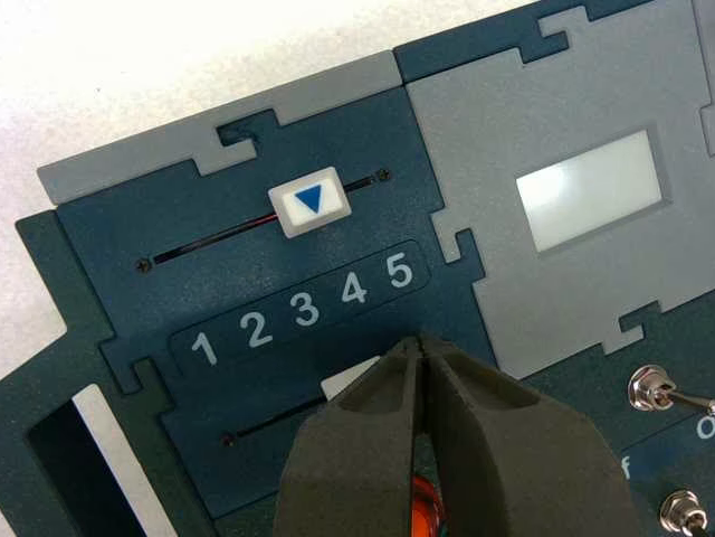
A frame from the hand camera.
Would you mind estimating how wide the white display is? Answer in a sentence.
I'd put it at 2.5cm.
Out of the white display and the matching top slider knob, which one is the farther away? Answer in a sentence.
The white display is more distant.
